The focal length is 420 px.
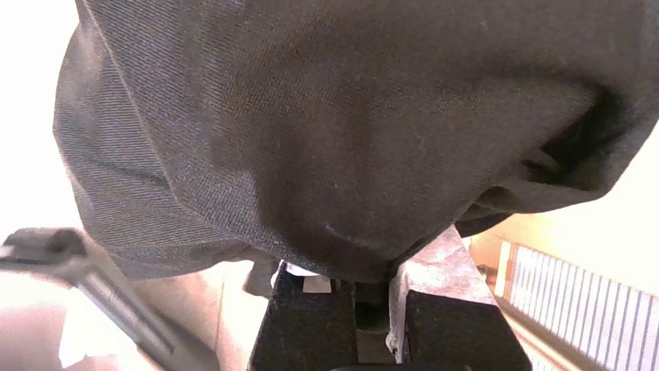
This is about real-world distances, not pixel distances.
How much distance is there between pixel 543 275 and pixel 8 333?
53.9 cm

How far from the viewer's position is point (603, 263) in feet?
1.22

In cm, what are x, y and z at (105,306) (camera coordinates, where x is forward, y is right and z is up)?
(38.4, -20.6, -11.1)

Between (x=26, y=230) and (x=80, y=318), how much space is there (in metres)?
0.21

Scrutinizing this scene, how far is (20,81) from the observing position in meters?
0.58

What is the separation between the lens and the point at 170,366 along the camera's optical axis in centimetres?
42.6

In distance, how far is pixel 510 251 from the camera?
54.5 cm

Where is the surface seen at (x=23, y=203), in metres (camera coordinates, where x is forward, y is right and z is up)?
(0.593, -0.439, -0.025)

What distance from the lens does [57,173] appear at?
593 millimetres

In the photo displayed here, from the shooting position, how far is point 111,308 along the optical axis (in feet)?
1.28

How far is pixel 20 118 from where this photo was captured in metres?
0.59

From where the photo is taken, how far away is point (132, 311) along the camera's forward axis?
0.41 metres

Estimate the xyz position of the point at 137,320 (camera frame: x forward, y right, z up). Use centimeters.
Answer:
(40.8, -18.7, -13.1)

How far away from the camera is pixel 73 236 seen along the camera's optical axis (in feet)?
1.74
